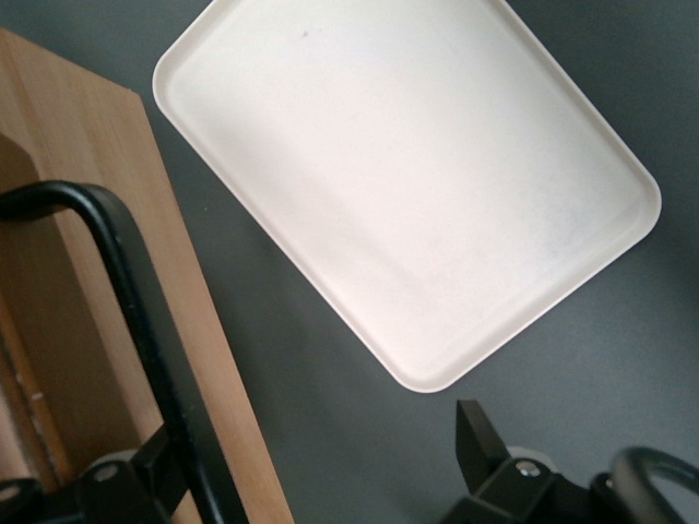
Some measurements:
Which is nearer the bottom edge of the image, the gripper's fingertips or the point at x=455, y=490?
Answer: The point at x=455, y=490 is closer to the bottom edge than the gripper's fingertips.
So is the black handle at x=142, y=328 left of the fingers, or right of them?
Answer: Left, no doubt.
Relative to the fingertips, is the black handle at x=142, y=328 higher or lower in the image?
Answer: The black handle at x=142, y=328 is higher in the image.
